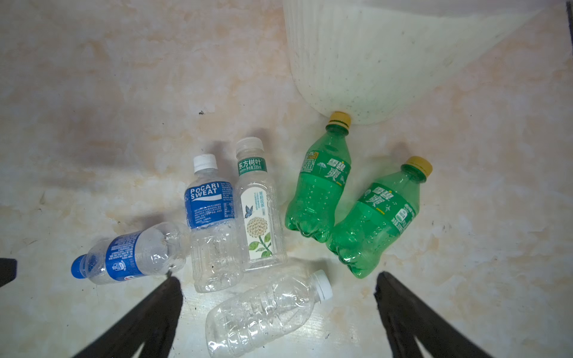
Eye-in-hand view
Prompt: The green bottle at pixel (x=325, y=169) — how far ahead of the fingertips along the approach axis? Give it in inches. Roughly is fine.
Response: Still 6 in.

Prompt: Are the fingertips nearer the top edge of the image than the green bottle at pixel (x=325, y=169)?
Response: No.

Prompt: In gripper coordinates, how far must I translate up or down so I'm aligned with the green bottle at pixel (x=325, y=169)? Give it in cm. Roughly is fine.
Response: Move the gripper 2 cm down.

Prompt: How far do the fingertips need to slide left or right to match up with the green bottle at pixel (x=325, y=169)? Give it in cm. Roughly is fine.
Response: Maybe 6 cm to the right.

